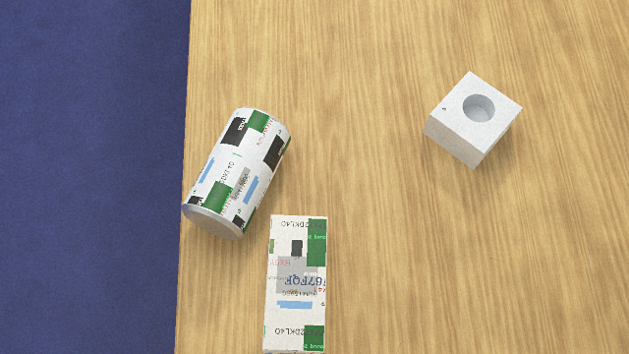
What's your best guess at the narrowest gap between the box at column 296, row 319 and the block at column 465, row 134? About 6.1 inches
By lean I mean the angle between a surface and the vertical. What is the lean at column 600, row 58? About 90°
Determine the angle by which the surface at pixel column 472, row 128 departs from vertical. About 90°
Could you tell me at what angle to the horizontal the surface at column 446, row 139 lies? About 90°
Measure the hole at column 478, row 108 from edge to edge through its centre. About 1.4 inches
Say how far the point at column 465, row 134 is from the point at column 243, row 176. About 9.1 inches
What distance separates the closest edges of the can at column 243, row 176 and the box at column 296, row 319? About 0.6 inches
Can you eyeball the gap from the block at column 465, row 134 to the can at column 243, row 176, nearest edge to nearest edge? About 5.8 inches
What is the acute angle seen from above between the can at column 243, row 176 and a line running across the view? About 67°
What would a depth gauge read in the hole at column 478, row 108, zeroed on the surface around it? About 0.9 inches
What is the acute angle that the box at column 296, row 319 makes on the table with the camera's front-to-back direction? About 1°
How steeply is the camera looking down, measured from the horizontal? About 66°
